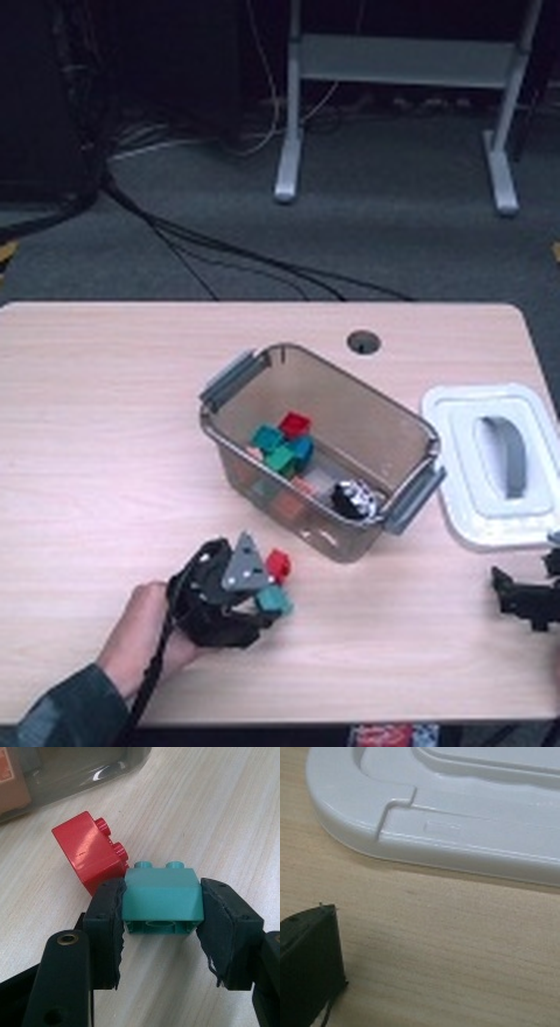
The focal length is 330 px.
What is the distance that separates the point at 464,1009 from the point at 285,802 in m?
0.103

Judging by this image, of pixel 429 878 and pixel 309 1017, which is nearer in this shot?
pixel 309 1017

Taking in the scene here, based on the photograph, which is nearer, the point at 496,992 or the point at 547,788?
the point at 496,992

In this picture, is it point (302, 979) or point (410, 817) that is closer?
point (302, 979)

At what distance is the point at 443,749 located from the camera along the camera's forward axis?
0.124 m

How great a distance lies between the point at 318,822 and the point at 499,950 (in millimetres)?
81

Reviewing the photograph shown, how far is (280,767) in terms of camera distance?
14.7cm

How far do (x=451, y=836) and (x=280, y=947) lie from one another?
0.060 metres

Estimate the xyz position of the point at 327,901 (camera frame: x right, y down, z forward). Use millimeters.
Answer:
(-29, 5, 113)

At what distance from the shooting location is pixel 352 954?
0.103 metres

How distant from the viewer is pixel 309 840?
126 millimetres

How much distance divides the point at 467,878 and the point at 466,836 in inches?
0.56

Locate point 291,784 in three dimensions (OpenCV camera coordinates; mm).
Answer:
(-50, -41, 142)

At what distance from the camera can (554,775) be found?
114mm

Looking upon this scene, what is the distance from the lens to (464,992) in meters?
0.092

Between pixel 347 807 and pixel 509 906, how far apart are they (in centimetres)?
6.2

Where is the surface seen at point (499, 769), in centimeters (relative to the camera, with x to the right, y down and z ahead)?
(2.9, -4.3, 11.8)

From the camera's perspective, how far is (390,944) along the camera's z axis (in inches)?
4.04

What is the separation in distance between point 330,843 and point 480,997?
7.5 cm

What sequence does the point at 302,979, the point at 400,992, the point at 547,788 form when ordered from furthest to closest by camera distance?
the point at 547,788, the point at 400,992, the point at 302,979

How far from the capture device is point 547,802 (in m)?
0.114

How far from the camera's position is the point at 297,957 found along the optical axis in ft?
0.228

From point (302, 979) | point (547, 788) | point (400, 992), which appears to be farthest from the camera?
point (547, 788)
